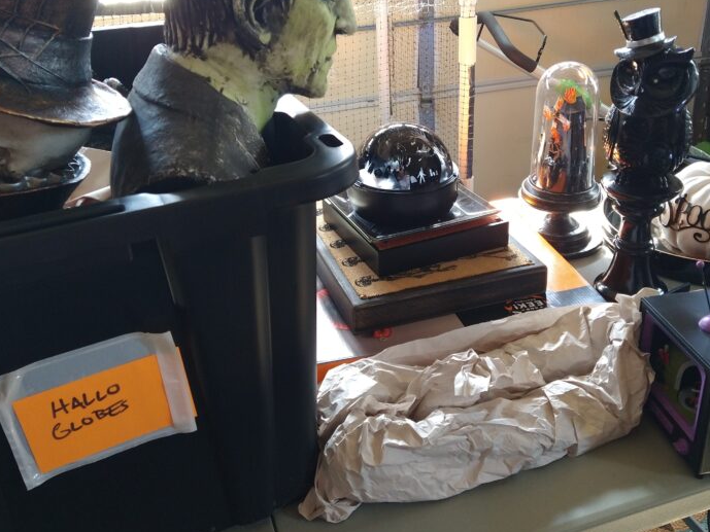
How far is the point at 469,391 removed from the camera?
685mm

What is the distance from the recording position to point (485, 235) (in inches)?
35.9

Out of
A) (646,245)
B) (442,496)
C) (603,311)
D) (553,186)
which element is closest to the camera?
(442,496)

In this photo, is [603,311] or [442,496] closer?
[442,496]

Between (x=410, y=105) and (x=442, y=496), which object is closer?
(x=442, y=496)

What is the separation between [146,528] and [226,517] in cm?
6

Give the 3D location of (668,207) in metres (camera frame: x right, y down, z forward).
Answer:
(0.43, -0.08, 0.98)

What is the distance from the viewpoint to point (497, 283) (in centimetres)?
89

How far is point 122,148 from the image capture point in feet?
1.98

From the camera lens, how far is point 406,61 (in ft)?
7.51

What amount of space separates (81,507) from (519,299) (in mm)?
542

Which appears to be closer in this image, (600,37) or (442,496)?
(442,496)

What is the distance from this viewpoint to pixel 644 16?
771mm

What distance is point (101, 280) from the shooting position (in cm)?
49

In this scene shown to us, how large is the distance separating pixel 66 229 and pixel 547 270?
2.09 ft

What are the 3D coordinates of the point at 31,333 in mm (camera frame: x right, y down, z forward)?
(-206, 43, 490)

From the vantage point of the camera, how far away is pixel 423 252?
89cm

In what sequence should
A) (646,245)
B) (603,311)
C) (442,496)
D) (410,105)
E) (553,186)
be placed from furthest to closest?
(410,105) > (553,186) > (646,245) > (603,311) > (442,496)

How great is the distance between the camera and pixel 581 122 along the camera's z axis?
1.11 meters

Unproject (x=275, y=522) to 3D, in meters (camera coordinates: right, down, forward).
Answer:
(-0.07, 0.22, 0.65)

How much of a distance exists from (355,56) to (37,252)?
76.2 inches

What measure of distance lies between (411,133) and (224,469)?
466 mm

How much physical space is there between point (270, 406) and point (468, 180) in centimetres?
83
